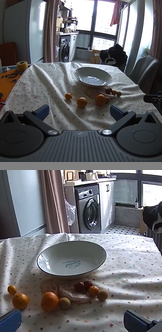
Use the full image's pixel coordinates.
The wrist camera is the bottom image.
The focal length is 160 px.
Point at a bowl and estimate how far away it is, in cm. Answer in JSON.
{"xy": [43, 259], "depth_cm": 49.2}
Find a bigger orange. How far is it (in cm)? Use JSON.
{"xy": [20, 301], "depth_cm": 34.9}
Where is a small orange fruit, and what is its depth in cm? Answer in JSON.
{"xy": [93, 290], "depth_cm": 36.6}
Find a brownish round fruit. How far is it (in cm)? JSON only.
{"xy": [64, 303], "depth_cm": 34.0}
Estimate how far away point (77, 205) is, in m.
1.758
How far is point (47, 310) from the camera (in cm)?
33.6
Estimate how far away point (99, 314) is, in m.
0.327
